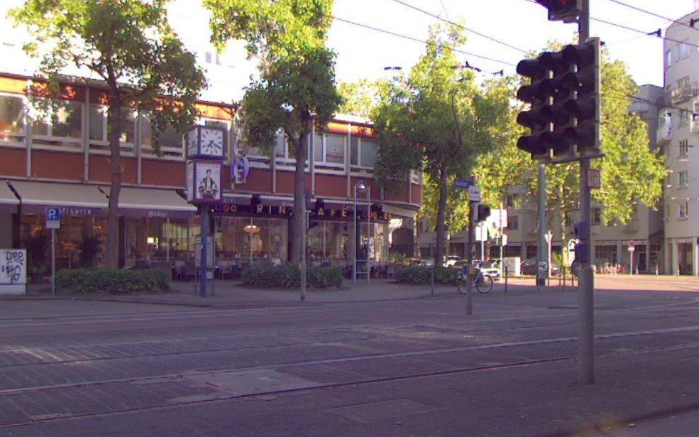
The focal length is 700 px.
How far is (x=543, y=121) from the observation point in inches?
307

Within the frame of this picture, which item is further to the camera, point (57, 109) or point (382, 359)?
point (57, 109)

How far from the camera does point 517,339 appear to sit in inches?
437

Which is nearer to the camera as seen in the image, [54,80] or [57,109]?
[54,80]

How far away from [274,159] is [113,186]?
1046cm

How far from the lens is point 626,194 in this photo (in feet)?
239

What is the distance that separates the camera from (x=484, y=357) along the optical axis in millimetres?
9030

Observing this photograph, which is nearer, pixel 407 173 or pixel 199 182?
pixel 199 182

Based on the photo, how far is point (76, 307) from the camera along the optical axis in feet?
58.2

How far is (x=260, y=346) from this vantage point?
960 cm

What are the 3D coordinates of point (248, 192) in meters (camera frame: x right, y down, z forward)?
(-4.83, -1.19, 32.59)

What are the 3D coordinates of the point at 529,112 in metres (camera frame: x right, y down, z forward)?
(1.92, -1.09, 7.77)

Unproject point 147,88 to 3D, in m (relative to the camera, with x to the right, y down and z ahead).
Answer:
(-7.46, -4.59, 25.33)

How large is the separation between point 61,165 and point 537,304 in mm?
18649

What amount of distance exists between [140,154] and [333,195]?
10.4 metres

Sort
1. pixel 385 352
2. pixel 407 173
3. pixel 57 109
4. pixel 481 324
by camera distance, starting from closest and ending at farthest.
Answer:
pixel 385 352 → pixel 481 324 → pixel 57 109 → pixel 407 173

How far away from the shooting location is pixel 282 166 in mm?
33704

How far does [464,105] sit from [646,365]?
85.1 feet

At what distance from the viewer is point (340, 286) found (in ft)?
90.4

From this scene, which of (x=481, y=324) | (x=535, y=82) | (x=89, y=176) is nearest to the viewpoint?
(x=535, y=82)

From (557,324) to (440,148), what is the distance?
22009 millimetres

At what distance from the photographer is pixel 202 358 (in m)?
8.49

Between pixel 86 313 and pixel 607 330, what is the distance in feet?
37.3
